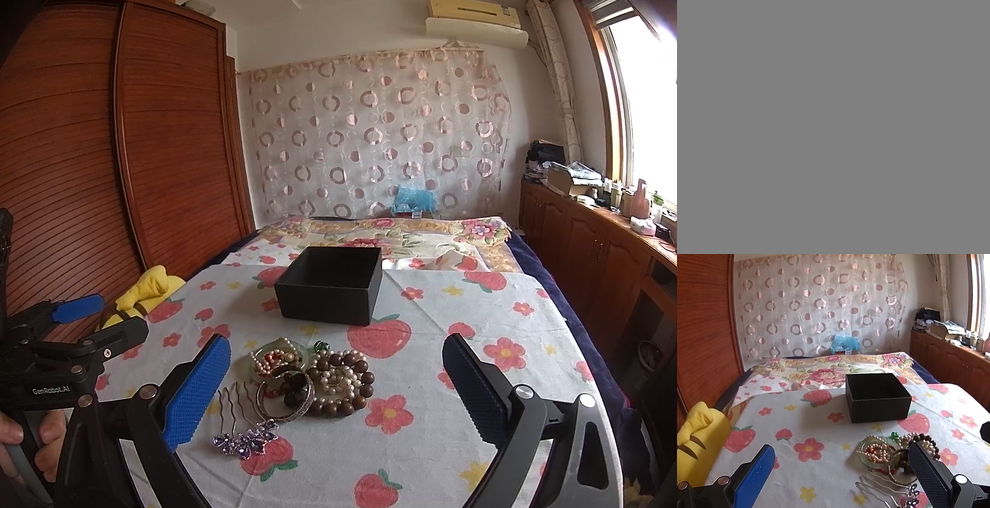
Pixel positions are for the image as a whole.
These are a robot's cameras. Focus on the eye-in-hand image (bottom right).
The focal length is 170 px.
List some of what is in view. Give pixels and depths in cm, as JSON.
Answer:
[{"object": "strawberry-and-flower print sheet", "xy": [815, 484], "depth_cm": 20.9}]

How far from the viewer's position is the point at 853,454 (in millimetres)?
261

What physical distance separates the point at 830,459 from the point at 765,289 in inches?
87.16

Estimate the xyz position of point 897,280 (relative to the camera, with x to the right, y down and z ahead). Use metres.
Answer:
(0.829, -1.395, 1.835)

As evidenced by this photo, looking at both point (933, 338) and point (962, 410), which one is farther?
point (933, 338)

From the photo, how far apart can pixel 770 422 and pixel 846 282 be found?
2061 mm

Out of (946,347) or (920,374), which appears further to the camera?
(946,347)

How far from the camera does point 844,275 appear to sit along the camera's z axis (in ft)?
5.950

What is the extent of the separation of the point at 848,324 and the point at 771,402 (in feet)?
6.306

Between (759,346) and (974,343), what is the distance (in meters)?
2.673

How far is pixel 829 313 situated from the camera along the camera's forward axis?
6.666 feet

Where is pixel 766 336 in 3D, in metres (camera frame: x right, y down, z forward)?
(-0.899, -0.615, 2.059)

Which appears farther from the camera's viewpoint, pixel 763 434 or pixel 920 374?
pixel 920 374

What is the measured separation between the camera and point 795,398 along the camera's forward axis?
434mm

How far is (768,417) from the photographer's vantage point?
0.361 meters

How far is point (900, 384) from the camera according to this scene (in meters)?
0.366

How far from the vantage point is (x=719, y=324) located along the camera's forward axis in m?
0.905

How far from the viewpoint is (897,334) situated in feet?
7.062
